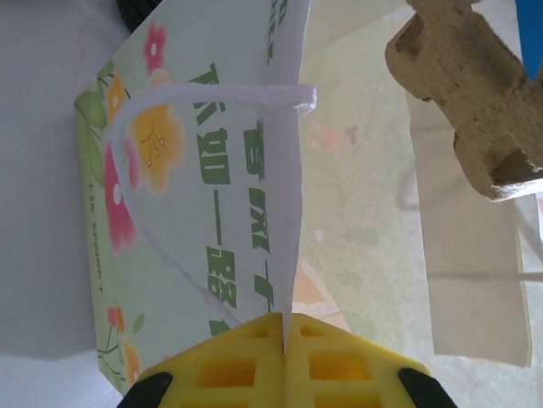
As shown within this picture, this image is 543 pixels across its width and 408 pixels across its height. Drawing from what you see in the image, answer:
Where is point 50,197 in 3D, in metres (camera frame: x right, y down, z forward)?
(-0.169, -0.005, 0.278)

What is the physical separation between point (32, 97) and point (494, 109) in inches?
12.29

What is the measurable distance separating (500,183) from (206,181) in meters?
0.10

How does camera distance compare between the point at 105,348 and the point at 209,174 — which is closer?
the point at 209,174

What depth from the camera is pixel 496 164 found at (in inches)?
3.16

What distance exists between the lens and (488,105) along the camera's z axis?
75mm

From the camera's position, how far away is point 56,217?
0.916 ft

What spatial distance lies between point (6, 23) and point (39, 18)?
0.02m

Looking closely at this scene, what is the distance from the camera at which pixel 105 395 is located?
28.8 cm

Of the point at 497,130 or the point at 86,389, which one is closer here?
the point at 497,130

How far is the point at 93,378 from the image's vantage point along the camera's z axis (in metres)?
0.28

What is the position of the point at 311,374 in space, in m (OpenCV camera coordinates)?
(0.008, 0.033, 0.069)

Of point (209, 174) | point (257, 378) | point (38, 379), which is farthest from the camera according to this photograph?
point (38, 379)

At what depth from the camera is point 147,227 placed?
19.7cm

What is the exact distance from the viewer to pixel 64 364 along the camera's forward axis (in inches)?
10.75

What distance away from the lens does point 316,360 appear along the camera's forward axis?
0.07 m

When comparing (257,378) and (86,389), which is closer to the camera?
(257,378)

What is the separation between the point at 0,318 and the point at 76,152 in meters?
0.13

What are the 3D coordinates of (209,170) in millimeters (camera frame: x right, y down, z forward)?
(-24, -13, 140)

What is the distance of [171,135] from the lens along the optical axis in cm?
16.3

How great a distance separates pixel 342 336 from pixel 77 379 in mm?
278

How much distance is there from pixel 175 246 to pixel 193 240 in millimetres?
20

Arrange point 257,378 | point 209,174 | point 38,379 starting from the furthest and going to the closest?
point 38,379
point 209,174
point 257,378
